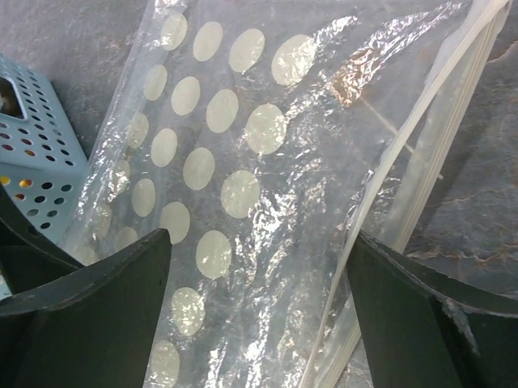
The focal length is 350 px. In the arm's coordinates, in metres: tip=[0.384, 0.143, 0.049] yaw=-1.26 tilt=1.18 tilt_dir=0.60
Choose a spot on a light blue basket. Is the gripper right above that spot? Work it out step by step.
Light blue basket: at (36, 162)
Where the gripper would land: (301, 240)
Offset right in the image ≈ -0.199 m
Offset up in the image ≈ 0.065 m
Image right, in the arm's axes = (cos(yaw), sin(yaw)) = (cos(-1.26), sin(-1.26)) = (0.306, -0.952)
Image up, in the arm's axes = (-sin(yaw), cos(yaw)) = (0.952, 0.306)
Move = offset right · image right + offset up · image up = -0.199 · (0.306, -0.952) + 0.065 · (0.952, 0.306) = (0.001, 0.209) m
Goal = tip + move = (0.384, 0.143) + (0.001, 0.209) = (0.385, 0.352) m
Length of the move = √(0.001² + 0.209²) = 0.209 m
Lined up (within 0.02 m)? 0.209 ≥ 0.02, so no
